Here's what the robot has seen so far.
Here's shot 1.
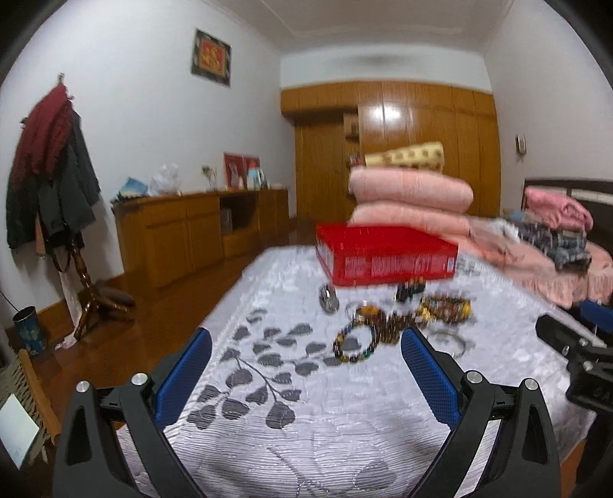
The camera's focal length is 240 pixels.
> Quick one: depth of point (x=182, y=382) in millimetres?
73 millimeters
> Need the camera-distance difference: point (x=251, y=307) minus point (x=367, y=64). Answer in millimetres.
-2410 millimeters
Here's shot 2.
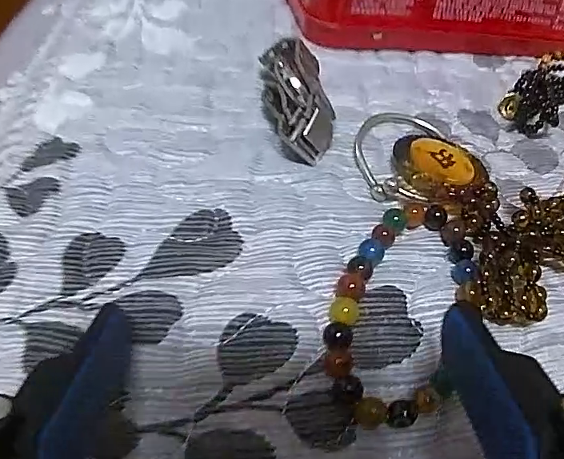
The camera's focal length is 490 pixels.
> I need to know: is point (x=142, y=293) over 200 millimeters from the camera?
No
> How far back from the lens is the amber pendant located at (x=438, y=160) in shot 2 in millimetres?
168 millimeters
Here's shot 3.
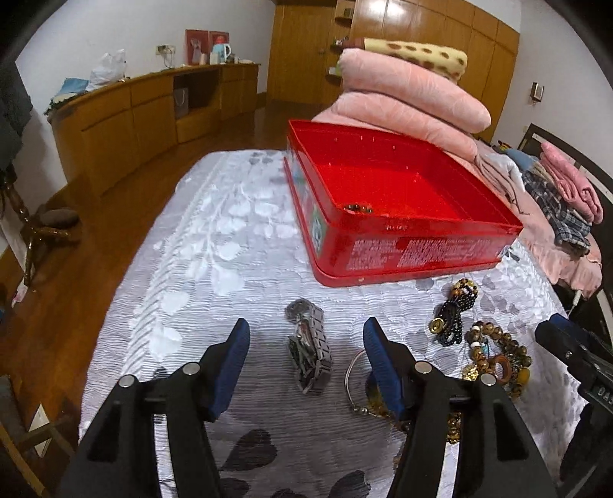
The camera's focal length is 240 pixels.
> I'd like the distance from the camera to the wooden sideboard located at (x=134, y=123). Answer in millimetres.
935 millimeters
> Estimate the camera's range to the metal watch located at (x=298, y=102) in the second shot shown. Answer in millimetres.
172 millimeters
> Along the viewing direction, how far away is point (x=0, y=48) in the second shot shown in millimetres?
205 millimeters
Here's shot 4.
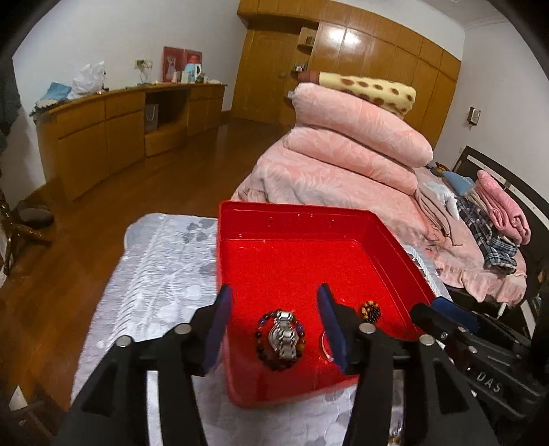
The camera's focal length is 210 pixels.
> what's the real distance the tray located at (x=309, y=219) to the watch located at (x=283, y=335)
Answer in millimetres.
177 millimeters
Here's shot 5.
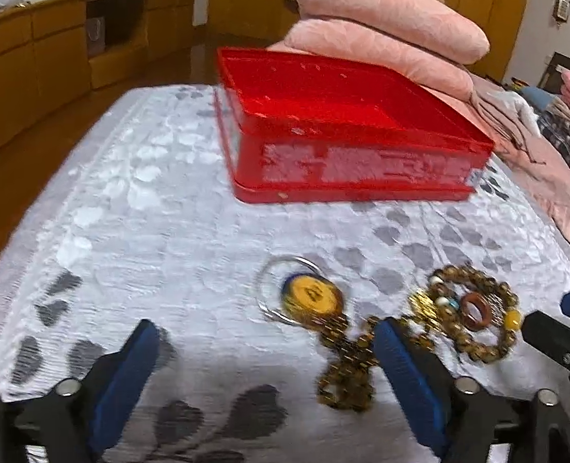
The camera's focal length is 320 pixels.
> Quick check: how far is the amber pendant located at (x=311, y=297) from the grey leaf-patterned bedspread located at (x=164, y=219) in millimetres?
109 millimeters
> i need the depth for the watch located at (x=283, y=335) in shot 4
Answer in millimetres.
186 millimeters
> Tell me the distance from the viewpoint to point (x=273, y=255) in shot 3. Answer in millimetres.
194 millimeters
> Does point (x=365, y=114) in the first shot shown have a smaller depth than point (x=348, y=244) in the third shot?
No
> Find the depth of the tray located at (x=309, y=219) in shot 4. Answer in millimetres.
310 millimeters
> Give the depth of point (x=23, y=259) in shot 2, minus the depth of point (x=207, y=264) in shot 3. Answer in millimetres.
-40 millimeters
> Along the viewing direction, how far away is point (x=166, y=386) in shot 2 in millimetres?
119 millimeters
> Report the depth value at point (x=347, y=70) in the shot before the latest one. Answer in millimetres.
2178 millimeters
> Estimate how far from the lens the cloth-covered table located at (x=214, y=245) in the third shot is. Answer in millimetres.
192 millimeters
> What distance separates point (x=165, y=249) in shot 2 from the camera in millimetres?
145 millimeters
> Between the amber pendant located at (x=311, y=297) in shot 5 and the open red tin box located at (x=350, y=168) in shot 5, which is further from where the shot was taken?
The open red tin box
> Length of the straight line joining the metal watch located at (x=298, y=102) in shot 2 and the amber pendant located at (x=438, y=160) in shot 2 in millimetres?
54 millimeters
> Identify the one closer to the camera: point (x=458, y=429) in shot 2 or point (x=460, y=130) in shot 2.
Point (x=458, y=429) in shot 2
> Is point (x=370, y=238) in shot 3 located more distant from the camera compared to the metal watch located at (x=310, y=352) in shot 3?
Yes
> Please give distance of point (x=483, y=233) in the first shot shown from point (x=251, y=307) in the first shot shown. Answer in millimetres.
1143 millimeters
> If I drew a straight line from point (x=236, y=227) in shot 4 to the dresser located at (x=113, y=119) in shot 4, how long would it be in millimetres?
1398 millimeters
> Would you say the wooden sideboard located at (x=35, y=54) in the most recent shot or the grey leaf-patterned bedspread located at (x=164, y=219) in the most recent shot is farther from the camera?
The wooden sideboard
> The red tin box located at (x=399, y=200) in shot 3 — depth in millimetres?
296 millimeters
